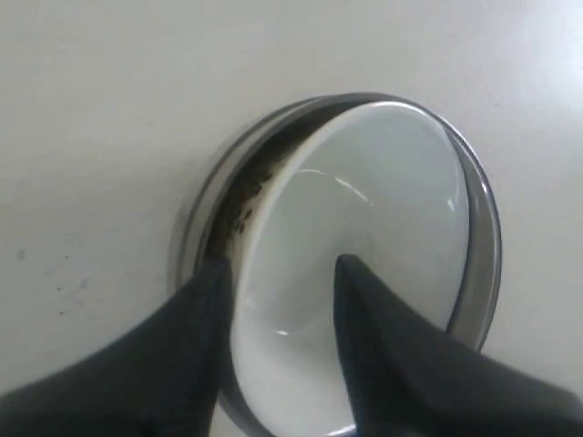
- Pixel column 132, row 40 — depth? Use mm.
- approximately 205 mm
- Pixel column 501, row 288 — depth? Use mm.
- approximately 312 mm
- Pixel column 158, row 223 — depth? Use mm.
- approximately 212 mm
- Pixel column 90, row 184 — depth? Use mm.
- approximately 199 mm
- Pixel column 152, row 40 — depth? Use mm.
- approximately 209 mm
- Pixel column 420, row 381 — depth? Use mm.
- approximately 64 mm
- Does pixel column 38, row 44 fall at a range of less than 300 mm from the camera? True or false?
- true
